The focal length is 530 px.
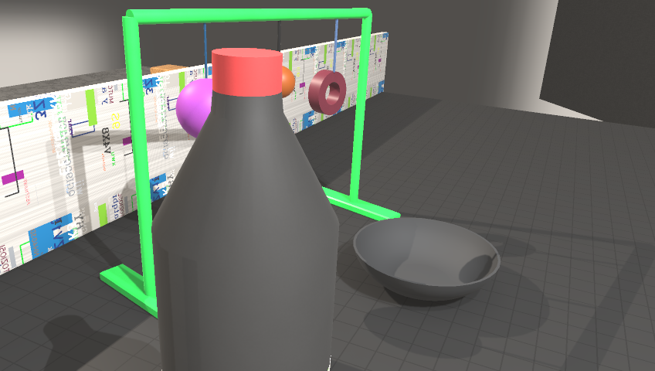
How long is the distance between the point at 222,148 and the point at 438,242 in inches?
21.18

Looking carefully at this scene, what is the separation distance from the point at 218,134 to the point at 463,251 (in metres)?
0.53

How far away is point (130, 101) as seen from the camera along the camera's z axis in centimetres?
50.4

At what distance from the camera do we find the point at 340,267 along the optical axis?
685 millimetres

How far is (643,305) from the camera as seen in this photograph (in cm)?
63.6

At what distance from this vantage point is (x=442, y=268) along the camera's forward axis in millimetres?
686

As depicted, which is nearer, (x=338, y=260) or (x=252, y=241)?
(x=252, y=241)

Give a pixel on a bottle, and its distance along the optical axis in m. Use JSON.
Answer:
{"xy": [246, 236], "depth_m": 0.216}

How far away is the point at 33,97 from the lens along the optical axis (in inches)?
24.89

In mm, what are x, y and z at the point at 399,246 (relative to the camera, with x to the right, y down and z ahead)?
(97, 82, 713)

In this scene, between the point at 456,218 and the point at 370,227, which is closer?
the point at 370,227

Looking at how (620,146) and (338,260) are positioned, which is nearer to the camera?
(338,260)

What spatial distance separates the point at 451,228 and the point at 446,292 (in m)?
0.16

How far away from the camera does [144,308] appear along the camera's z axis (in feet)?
1.88

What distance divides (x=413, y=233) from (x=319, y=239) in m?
0.51

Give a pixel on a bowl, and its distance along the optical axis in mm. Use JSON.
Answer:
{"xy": [425, 257], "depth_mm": 706}

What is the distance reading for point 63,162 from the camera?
0.68 metres

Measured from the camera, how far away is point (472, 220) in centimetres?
84.3

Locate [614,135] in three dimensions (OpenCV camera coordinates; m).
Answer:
(0.758, -0.132, 1.409)
